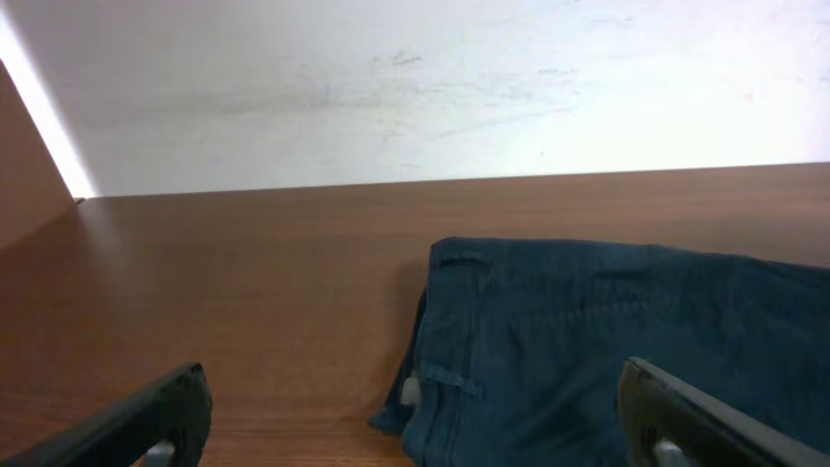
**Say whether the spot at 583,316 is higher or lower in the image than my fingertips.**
higher

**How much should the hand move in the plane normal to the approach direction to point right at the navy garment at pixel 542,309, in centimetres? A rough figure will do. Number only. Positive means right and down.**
[11, 14]

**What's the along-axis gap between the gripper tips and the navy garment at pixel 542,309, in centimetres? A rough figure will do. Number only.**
23

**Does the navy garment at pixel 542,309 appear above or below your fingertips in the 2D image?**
above

